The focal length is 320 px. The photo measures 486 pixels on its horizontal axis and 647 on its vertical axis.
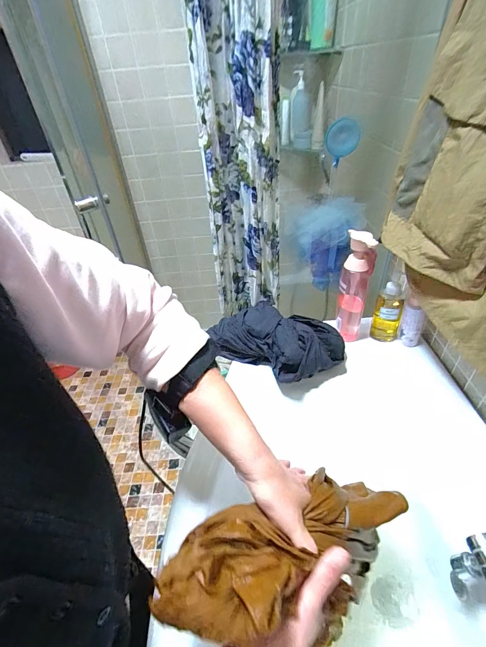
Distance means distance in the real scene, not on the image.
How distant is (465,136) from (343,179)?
2.326ft

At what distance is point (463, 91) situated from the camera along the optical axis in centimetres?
41.8

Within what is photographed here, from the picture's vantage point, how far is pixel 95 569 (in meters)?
0.26

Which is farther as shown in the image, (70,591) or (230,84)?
(230,84)

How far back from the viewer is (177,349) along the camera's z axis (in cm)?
34.8

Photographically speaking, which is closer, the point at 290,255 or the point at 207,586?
the point at 207,586

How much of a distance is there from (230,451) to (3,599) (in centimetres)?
19.3

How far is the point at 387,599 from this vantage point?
0.47 m

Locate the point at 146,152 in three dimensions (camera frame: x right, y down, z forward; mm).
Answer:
(-497, -884, 1649)

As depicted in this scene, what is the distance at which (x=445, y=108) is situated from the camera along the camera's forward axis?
0.44m

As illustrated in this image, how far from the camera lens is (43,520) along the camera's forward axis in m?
0.21

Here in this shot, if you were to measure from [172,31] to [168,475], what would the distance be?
189.2 centimetres

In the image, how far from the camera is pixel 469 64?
41.0 cm

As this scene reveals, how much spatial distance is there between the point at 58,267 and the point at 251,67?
1.601 feet

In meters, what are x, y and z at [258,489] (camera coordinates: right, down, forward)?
(0.015, 0.167, 0.321)

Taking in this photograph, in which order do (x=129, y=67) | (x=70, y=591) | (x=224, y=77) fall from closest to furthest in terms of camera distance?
(x=70, y=591), (x=224, y=77), (x=129, y=67)

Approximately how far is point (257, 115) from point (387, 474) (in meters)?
0.68

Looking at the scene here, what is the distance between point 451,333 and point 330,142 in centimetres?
44.9

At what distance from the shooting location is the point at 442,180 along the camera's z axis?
1.489 feet

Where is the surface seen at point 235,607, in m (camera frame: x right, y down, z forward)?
(-0.006, 0.225, 0.253)

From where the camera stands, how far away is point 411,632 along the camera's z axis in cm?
43.9

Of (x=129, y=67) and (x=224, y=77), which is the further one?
(x=129, y=67)

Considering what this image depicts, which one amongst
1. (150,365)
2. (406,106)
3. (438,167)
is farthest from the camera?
(406,106)
